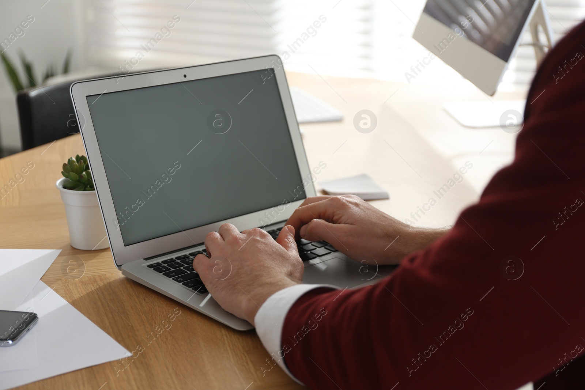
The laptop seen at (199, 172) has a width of 32.9cm.
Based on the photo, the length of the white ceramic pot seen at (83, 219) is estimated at 9.8cm.
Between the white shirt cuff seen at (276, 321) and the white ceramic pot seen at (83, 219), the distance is 31.5cm.
